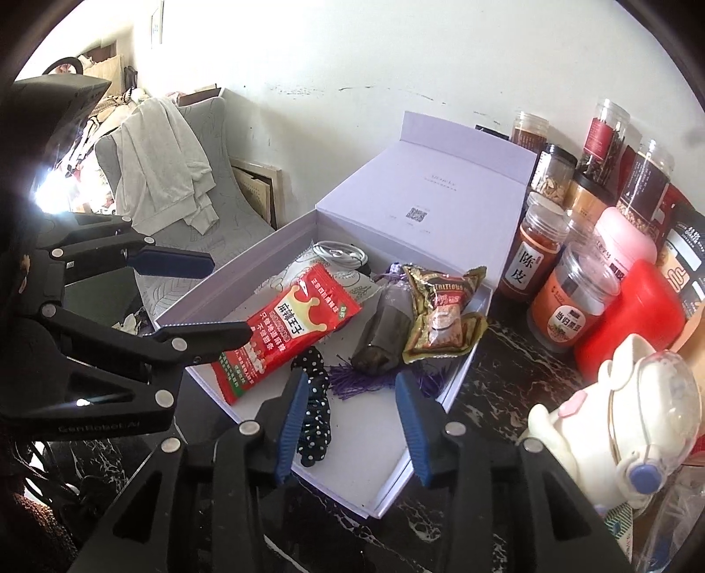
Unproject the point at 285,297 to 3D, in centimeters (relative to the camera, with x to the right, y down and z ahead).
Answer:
(-5.6, -0.6, 22.7)

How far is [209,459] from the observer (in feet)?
0.212

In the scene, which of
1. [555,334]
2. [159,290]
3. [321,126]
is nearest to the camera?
[555,334]

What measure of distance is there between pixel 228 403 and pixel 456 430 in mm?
194

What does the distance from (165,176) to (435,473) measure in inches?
34.90

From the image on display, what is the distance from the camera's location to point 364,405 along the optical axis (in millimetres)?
214

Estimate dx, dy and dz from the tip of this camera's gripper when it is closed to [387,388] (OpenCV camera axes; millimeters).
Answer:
(31, 36, 95)

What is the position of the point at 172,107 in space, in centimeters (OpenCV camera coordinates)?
(-55.1, -60.8, 52.9)

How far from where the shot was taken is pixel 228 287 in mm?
249

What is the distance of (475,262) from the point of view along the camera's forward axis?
253 mm

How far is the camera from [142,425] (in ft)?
0.221

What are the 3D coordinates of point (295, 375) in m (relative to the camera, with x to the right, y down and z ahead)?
(-0.024, 0.031, 0.113)

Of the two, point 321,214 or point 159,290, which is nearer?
point 321,214

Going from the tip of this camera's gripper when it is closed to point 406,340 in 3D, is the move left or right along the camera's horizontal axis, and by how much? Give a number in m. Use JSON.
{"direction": "right", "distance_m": 0.045}

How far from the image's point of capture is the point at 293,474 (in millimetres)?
174

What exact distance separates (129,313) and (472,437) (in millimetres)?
1030

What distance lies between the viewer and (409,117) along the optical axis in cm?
36.3

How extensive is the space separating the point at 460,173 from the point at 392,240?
175mm

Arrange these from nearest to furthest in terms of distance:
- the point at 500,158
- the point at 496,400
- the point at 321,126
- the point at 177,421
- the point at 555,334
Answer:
1. the point at 177,421
2. the point at 496,400
3. the point at 555,334
4. the point at 500,158
5. the point at 321,126

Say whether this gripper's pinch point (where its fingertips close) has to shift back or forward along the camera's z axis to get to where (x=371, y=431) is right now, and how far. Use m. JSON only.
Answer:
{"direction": "forward", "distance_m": 0.071}

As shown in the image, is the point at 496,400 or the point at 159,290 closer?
the point at 496,400

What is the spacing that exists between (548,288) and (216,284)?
356 mm

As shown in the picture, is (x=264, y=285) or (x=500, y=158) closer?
(x=264, y=285)

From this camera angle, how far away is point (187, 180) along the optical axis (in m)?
0.644

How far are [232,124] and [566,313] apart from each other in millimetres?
1116

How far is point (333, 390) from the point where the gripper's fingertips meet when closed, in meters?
0.099

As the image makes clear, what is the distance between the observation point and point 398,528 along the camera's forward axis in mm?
149
